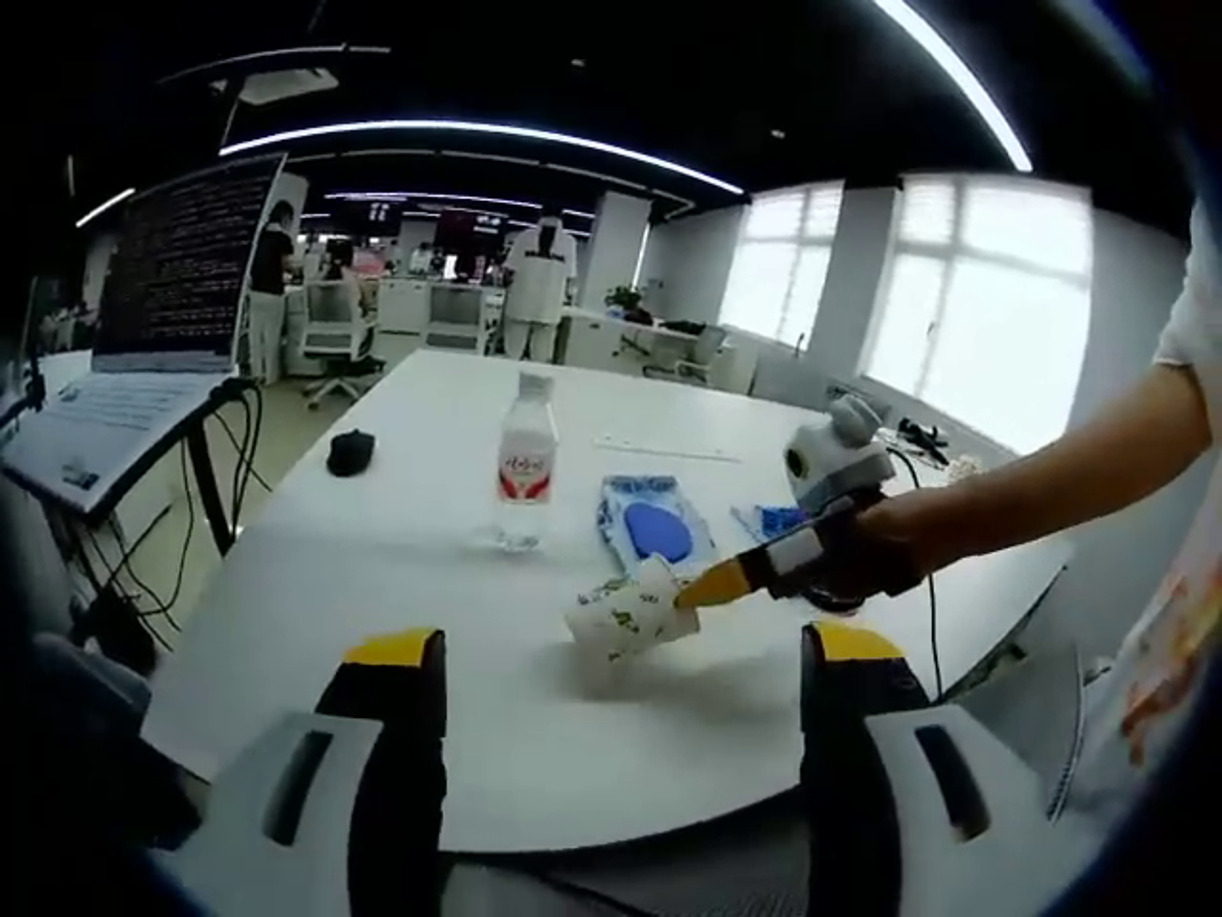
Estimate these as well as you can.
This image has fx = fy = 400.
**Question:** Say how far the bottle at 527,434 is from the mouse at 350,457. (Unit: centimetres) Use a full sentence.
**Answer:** A straight line from the bottle at 527,434 to the mouse at 350,457 would be 27.8 cm long.

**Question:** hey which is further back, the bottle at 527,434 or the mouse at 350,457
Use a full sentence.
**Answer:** Of the bottle at 527,434 and the mouse at 350,457, the more distant from the viewpoint is the mouse.

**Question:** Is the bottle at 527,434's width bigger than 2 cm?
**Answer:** Yes

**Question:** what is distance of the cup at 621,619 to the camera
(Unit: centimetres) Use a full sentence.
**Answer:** The picture puts the cup at 621,619 at a depth of 26.5 cm.

